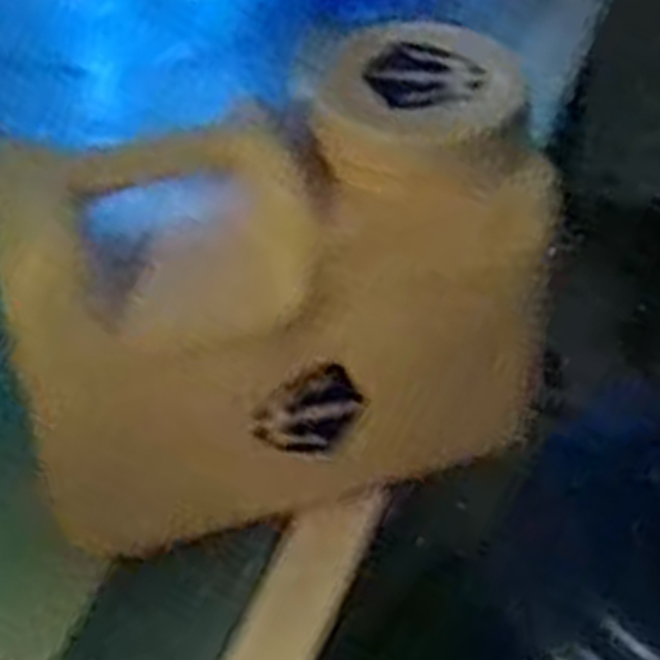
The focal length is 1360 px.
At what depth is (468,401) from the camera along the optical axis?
0.846 meters

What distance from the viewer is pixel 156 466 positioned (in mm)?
782

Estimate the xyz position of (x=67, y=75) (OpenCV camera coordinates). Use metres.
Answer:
(-0.164, -0.158, 0.848)

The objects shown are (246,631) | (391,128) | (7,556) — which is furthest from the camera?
(7,556)

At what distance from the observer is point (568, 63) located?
1.308m

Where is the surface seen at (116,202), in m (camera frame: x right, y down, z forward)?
(-0.115, -0.069, 0.731)

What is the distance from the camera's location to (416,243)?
745 millimetres

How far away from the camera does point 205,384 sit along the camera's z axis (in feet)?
2.517

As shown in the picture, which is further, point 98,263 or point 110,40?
point 110,40

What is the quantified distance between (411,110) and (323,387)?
6.35 inches

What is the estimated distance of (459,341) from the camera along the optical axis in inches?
31.42

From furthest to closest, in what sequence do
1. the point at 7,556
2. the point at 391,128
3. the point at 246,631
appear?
1. the point at 7,556
2. the point at 246,631
3. the point at 391,128

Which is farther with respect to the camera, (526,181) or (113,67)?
(113,67)

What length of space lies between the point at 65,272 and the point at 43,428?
9.7cm

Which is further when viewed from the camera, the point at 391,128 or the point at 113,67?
the point at 113,67

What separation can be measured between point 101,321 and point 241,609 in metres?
0.203

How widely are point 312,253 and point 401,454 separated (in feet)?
0.546

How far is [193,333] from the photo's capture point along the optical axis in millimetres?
758

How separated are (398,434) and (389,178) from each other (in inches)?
6.83

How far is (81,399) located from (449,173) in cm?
23.9

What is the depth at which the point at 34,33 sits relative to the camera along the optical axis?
82.6cm

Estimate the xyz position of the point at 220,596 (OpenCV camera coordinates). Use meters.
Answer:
(-0.067, 0.163, 0.827)

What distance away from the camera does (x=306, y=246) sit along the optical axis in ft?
2.455
